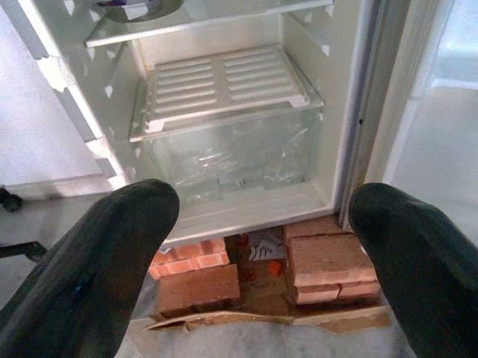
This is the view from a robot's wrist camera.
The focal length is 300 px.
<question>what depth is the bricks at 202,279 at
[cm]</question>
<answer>Roughly 77.5cm.</answer>
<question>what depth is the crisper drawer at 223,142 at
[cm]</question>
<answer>Roughly 62.3cm.</answer>
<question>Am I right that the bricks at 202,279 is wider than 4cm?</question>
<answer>yes</answer>
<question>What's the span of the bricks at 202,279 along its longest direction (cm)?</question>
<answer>It measures roughly 20.8cm.</answer>
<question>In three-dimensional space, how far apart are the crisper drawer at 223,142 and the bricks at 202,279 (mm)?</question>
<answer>I get 372mm.</answer>
